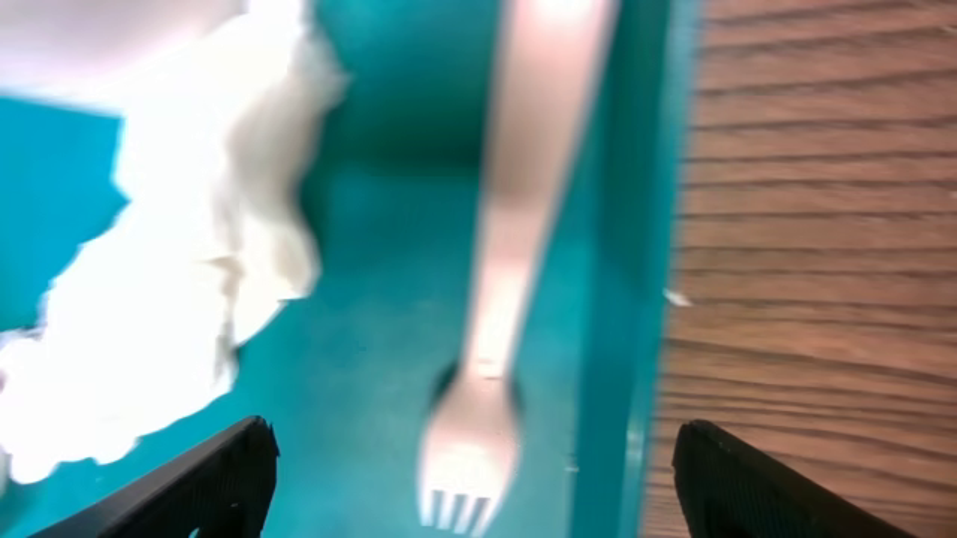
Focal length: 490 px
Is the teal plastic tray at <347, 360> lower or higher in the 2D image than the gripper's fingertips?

higher

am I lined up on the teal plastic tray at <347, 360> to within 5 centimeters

yep

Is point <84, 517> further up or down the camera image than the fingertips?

down

